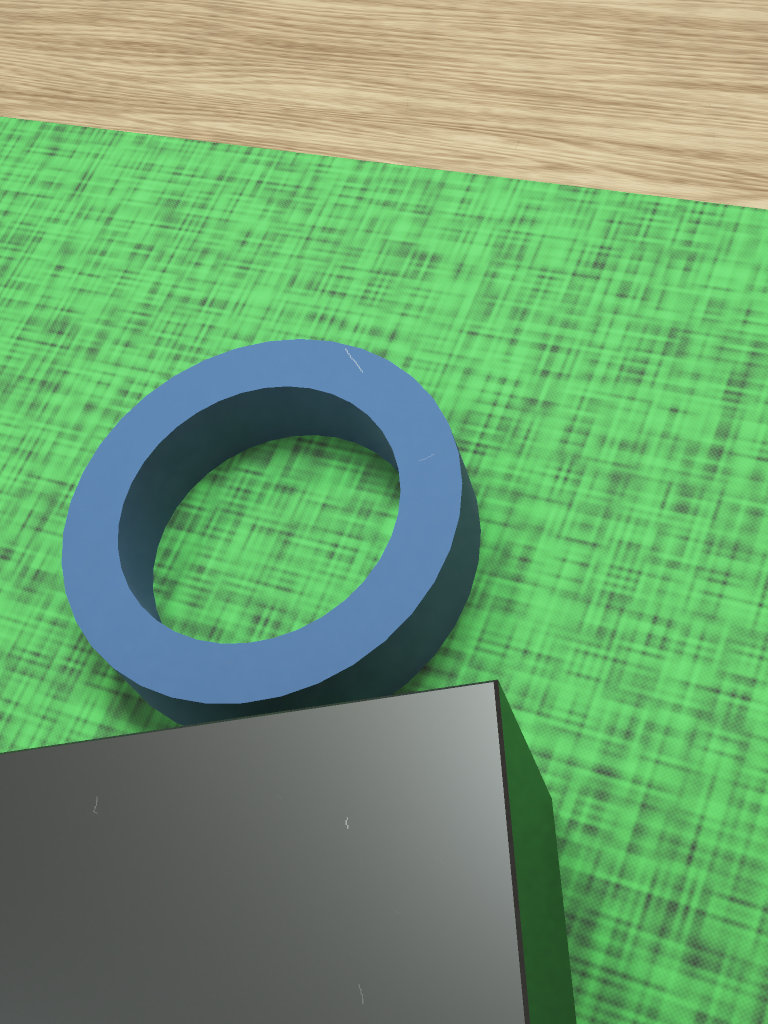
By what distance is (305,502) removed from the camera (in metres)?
0.394

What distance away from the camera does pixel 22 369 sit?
44.7cm

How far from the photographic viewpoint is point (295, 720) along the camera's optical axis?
28.2 cm

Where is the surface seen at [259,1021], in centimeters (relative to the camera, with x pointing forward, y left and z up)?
(25.4, 2.2, -9.0)

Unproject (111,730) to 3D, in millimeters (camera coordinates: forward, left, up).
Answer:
(373, 71, -57)

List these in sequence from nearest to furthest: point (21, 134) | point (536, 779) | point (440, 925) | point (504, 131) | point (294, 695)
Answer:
point (440, 925) → point (536, 779) → point (294, 695) → point (21, 134) → point (504, 131)

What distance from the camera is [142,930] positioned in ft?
0.880

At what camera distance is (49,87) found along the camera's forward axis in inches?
59.49

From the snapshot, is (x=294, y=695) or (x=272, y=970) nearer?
(x=272, y=970)

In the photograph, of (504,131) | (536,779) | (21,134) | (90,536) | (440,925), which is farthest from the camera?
(504,131)

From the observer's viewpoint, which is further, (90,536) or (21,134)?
(21,134)

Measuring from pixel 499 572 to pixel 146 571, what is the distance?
0.317 feet

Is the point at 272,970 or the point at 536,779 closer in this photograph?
the point at 272,970

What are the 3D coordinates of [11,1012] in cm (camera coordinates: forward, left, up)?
(26.6, 6.9, -9.3)

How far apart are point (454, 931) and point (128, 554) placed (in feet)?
0.530

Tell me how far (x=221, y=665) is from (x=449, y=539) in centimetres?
6.3

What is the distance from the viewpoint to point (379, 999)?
9.87 inches

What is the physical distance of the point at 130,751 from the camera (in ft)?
0.945

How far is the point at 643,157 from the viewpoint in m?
1.255

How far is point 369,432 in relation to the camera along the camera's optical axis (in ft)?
1.265

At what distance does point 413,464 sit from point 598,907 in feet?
0.380

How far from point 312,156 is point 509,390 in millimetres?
119

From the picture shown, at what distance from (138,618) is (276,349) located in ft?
0.278
